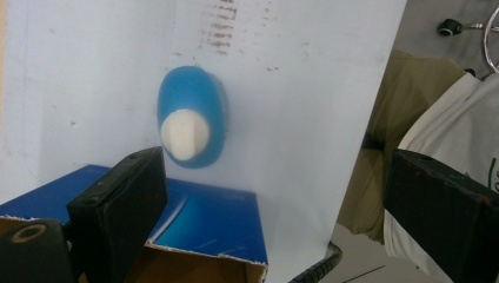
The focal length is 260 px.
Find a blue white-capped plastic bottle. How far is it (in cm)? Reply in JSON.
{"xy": [191, 113], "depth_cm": 17.6}
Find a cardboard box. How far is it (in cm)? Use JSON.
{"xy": [205, 248], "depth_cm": 23.4}
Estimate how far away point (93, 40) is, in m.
0.34
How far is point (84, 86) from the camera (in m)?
0.35
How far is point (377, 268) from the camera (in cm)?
127.4
